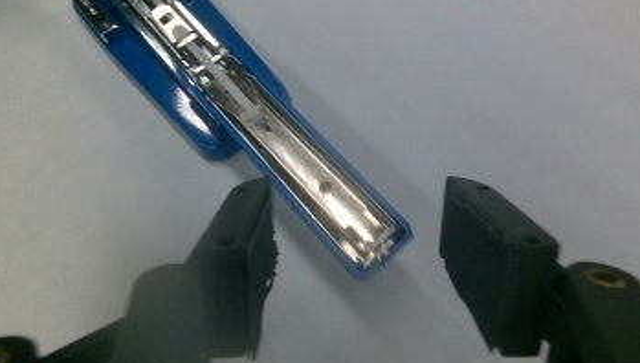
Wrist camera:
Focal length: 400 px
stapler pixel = (x=237, y=101)
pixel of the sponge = Not in frame
